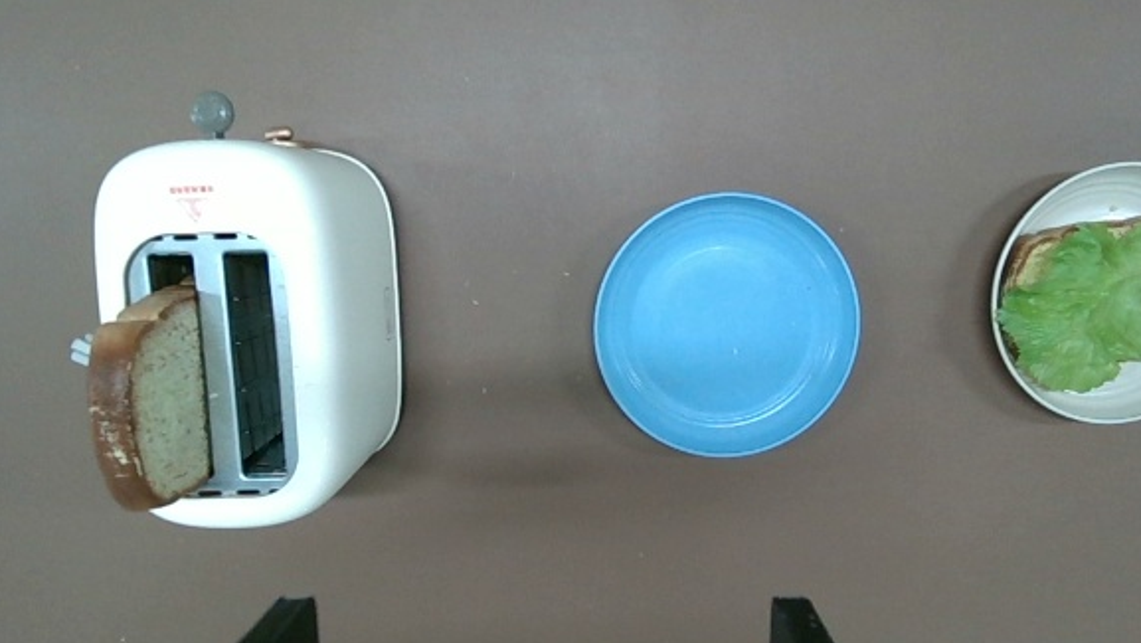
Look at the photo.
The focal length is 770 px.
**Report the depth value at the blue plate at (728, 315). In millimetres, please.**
585

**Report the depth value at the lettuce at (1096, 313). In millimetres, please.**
559

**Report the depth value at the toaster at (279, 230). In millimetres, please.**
416

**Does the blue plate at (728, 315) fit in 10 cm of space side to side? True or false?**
False

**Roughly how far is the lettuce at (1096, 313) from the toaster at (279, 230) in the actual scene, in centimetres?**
56.1

